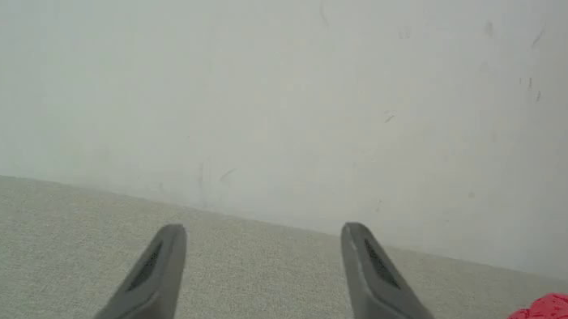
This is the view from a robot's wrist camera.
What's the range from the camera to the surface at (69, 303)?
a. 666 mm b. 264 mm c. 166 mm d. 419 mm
b

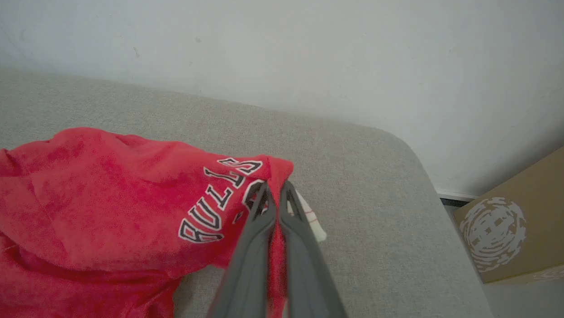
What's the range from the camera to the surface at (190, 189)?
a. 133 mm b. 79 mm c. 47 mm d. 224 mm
a

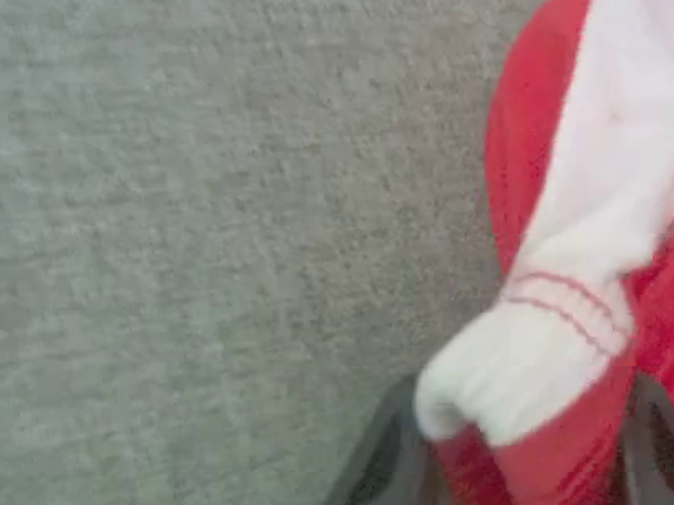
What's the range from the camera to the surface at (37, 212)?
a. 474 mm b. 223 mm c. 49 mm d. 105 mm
d

